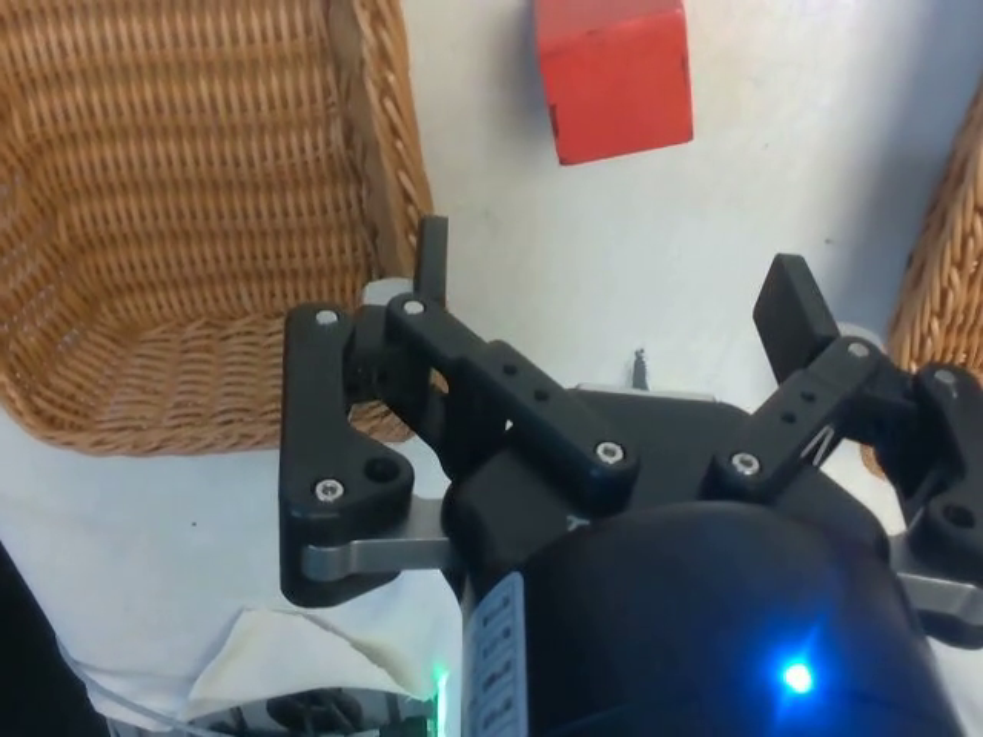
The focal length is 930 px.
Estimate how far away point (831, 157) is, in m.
0.38
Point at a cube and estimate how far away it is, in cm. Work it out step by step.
Position in the image: (615, 79)
Edge pixels: (544, 83), (688, 72)
Size in the image = √((688 − 544)² + (83 − 72)²) = 144 px
Physical size ≈ 4.7 cm
Depth = focal length × physical size / size in the image = 930 × 4.7 / 144 = 30.4 cm
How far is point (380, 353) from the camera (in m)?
0.18
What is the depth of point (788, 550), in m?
0.11
